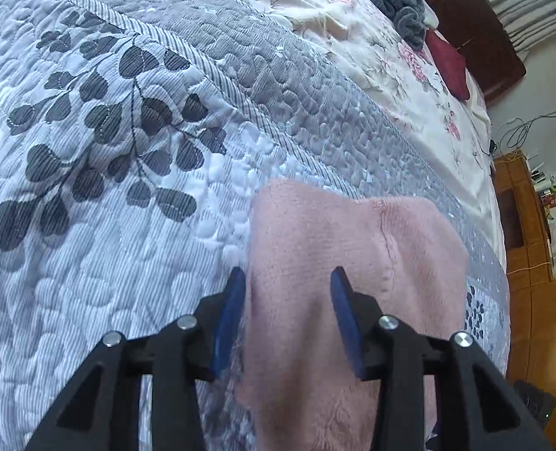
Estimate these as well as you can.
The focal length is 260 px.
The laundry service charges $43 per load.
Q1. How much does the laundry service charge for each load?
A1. It charges $43 per load.

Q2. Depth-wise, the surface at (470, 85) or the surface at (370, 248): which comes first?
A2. surface at (370, 248)

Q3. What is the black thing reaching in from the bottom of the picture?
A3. It is a gripper with black jointed fingers.

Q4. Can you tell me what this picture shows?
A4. A black gripper is reaching over a bed with a patterned grey quilted cover, where a dusty pink piece of fabric is lying.

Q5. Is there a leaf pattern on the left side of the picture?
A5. Yes, there is.

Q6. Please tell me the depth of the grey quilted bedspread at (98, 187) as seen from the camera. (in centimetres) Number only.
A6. 11.9

